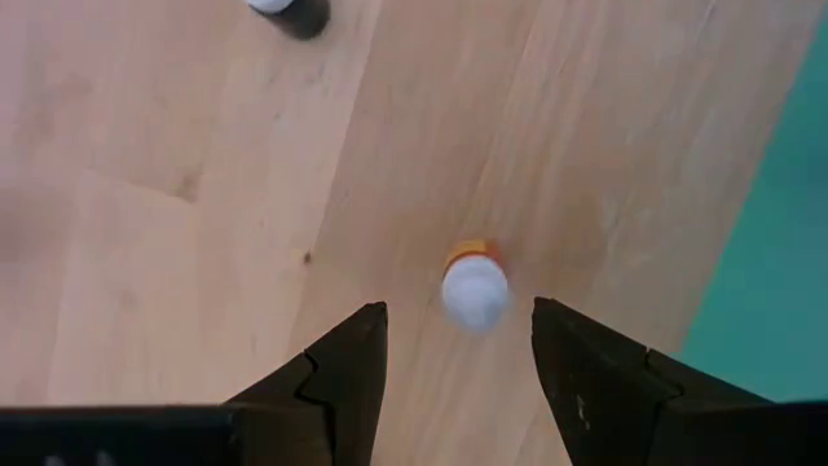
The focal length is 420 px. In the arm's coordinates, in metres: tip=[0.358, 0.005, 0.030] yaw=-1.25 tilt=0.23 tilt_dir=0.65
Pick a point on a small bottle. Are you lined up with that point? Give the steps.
Small bottle: at (475, 285)
Going straight down, the gripper lands at: (456, 310)
Offset right in the image ≈ 0.004 m
Offset up in the image ≈ 0.007 m
Image right, in the arm's axes = (cos(yaw), sin(yaw)) = (cos(-1.25), sin(-1.25)) = (0.315, -0.949)
Image up, in the arm's axes = (-sin(yaw), cos(yaw)) = (0.949, 0.315)
Move = offset right · image right + offset up · image up = 0.004 · (0.315, -0.949) + 0.007 · (0.949, 0.315) = (0.008, -0.002) m
New position = tip + move = (0.358, 0.005) + (0.008, -0.002) = (0.366, 0.003) m
Distance to move = √(0.008² + (-0.002)²) = 0.008 m
Lined up (within 0.02 m)? 0.008 < 0.02, so yes
